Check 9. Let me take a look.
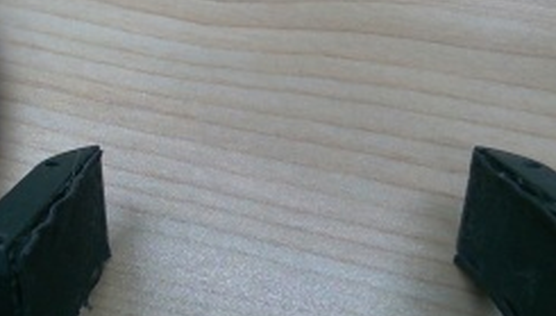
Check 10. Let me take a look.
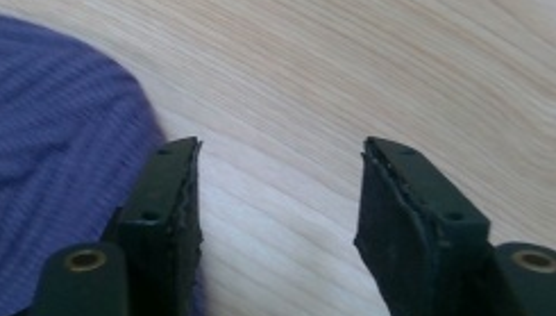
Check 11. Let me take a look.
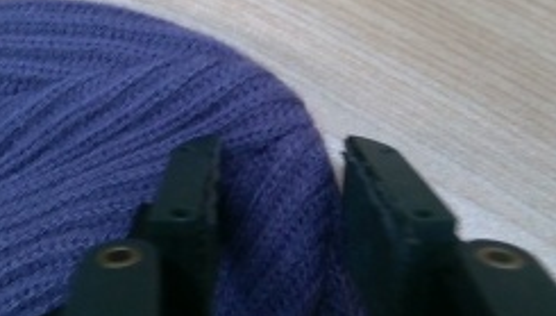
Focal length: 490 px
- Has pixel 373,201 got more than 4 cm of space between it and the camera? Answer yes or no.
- yes
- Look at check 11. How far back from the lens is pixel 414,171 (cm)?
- 8.7 cm
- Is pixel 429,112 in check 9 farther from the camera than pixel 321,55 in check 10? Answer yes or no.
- no
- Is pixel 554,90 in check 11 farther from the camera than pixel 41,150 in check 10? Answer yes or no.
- no
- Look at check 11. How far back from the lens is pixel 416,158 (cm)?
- 12.2 cm
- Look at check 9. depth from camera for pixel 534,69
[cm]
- 13.1 cm
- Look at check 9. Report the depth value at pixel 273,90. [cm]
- 12.2 cm
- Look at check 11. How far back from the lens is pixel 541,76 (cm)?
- 12.4 cm
